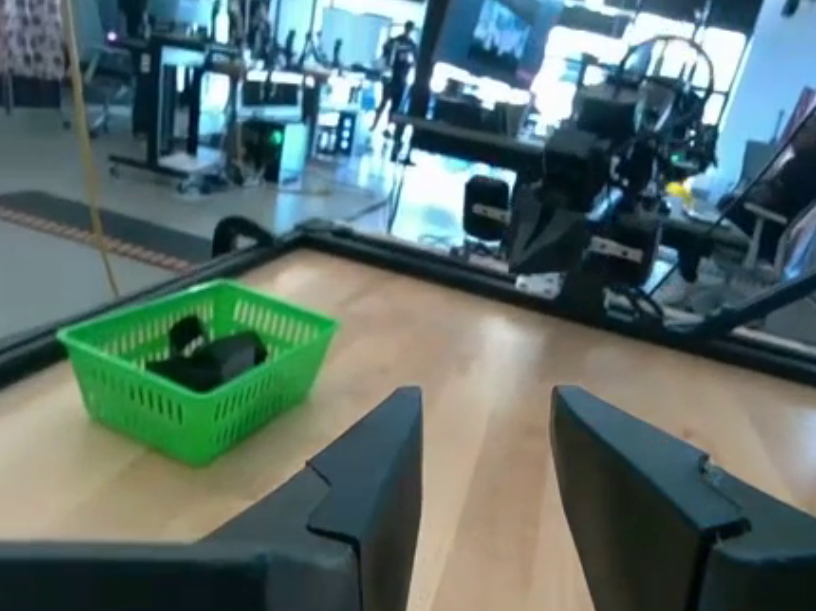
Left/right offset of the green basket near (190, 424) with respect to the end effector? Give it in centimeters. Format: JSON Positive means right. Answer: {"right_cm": -15.3}
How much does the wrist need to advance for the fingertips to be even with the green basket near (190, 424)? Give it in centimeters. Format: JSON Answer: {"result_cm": 22.3}
